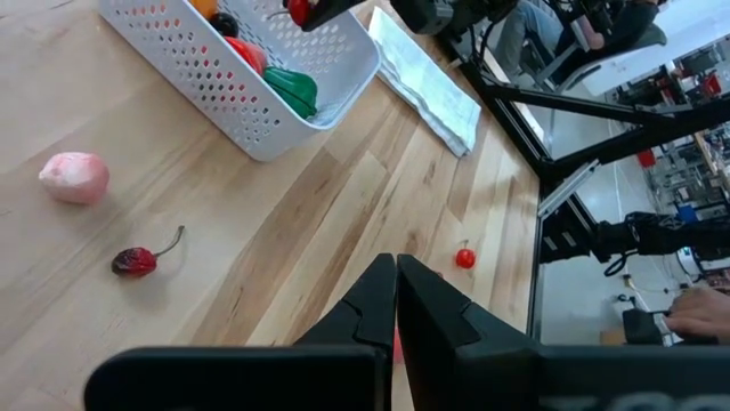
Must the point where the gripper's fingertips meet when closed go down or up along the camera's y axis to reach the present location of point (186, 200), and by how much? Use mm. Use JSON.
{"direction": "up", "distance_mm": 25}

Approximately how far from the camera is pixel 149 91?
27.5 centimetres

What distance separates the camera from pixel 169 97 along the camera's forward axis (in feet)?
0.931

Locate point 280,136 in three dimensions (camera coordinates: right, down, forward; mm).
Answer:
(-66, -54, 278)

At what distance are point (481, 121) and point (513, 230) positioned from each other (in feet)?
0.663

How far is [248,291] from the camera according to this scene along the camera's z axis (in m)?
0.277

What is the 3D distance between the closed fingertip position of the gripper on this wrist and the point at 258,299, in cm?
20.1

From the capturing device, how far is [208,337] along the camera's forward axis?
0.817 feet

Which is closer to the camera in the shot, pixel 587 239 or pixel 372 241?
pixel 372 241

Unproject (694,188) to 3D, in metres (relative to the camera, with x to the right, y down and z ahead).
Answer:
(4.147, -0.251, 4.640)

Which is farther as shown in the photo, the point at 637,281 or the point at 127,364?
the point at 637,281

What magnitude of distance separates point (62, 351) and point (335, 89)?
0.282 metres

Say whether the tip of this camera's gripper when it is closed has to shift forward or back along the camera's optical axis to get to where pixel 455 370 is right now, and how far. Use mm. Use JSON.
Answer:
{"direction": "back", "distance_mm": 51}

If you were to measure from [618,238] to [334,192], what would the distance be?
0.741 m

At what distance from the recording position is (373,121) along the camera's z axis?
1.471ft

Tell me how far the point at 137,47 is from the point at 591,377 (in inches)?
13.18

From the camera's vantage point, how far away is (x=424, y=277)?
87mm

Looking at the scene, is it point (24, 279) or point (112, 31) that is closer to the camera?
point (24, 279)

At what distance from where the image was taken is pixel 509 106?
0.721 m

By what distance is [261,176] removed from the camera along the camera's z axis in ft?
1.043

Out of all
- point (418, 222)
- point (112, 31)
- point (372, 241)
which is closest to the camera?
point (112, 31)

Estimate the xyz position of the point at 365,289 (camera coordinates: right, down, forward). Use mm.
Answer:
(0, 17, 80)

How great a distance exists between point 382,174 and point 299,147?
112 millimetres

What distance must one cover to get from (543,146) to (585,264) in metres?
3.129

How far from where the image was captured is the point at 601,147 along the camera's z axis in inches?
26.82

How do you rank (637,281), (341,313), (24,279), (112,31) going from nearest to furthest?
(341,313) < (24,279) < (112,31) < (637,281)

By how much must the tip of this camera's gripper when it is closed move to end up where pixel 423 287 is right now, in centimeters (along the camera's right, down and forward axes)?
(0.2, -0.2, -2.8)
